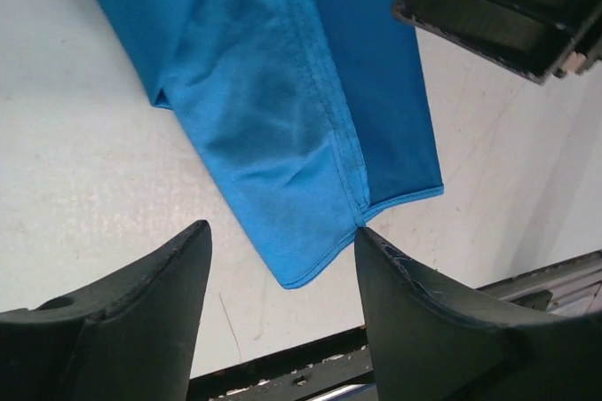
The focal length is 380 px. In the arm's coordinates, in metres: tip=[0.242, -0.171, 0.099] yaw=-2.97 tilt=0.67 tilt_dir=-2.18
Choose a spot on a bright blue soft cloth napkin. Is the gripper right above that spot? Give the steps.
Bright blue soft cloth napkin: at (276, 55)
Going straight down, the gripper lands at: (210, 170)
Offset right in the image ≈ 0.045 m
Offset up in the image ≈ 0.058 m
Image right, in the arm's axes = (cos(yaw), sin(yaw)) = (cos(-2.97), sin(-2.97)) = (-0.985, -0.171)
Image up, in the arm's axes = (-sin(yaw), cos(yaw)) = (0.171, -0.985)
Move = offset right × image right + offset up × image up = 0.045 × (-0.985, -0.171) + 0.058 × (0.171, -0.985) = (-0.034, -0.065) m
Target = tip + move = (0.242, -0.171) + (-0.034, -0.065) = (0.208, -0.236) m
Distance to move = √((-0.034)² + (-0.065)²) = 0.073 m
Lined up (within 0.02 m)? 0.073 ≥ 0.02, so no
